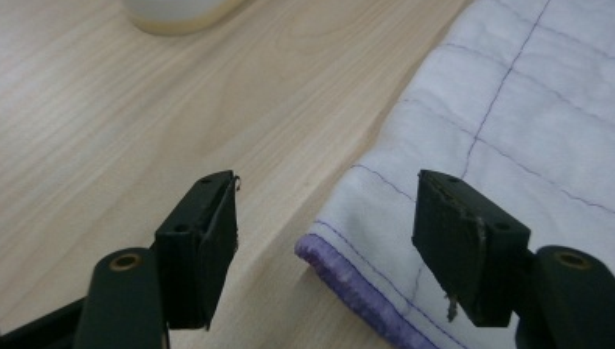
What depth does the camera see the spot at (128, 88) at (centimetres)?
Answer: 17.3 cm
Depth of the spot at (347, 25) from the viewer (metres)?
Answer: 0.194 m
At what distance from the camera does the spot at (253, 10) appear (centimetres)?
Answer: 20.1 cm
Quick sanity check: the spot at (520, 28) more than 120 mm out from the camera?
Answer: yes
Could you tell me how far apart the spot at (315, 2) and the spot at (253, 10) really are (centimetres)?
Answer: 3.8 cm
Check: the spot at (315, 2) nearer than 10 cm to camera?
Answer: no
